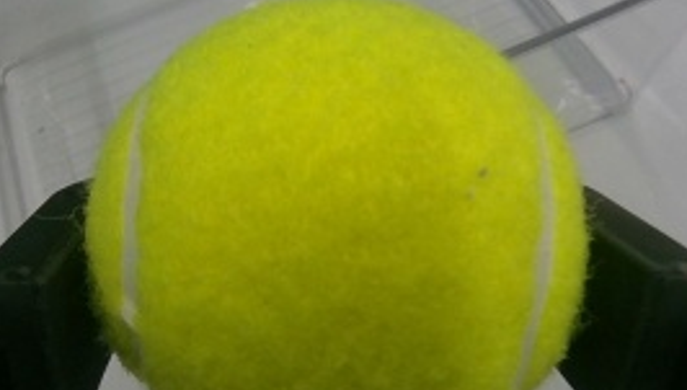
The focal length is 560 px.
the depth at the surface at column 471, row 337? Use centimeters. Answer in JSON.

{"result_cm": 6.5}

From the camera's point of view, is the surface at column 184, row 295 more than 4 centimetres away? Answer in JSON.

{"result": true}

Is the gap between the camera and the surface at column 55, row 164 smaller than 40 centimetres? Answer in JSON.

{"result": true}

